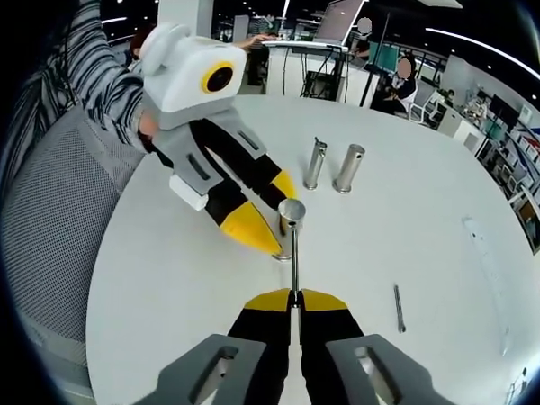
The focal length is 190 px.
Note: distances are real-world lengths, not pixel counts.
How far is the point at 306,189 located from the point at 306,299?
160 millimetres

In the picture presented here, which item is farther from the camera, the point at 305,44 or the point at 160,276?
the point at 305,44

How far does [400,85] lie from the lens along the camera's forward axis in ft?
4.960

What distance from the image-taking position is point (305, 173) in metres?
0.256

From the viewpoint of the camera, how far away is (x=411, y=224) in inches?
8.10

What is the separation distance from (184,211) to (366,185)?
245 millimetres

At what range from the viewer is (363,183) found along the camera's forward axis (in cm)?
25.2

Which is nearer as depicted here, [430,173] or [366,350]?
[366,350]

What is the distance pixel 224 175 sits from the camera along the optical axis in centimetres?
13.6

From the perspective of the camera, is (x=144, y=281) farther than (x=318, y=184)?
No

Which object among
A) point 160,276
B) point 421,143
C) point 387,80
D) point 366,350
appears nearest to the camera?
point 366,350

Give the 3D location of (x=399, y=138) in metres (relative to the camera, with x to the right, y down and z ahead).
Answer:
(0.325, -0.167, 0.384)

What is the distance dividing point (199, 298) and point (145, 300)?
0.058 m

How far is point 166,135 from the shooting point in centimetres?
12.2

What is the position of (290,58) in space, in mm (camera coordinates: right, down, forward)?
(172, -1471, 1523)

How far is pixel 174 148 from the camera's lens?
0.122 m

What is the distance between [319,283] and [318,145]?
0.139 metres

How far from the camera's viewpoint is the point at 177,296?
0.142 metres

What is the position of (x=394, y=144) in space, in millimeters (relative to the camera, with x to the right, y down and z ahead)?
(281, -135, 353)

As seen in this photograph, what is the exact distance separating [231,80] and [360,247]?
0.651 feet

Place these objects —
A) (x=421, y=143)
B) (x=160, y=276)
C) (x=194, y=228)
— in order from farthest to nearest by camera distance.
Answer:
(x=421, y=143) → (x=194, y=228) → (x=160, y=276)

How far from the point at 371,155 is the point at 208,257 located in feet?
1.025

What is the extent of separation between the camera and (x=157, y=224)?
0.622 feet
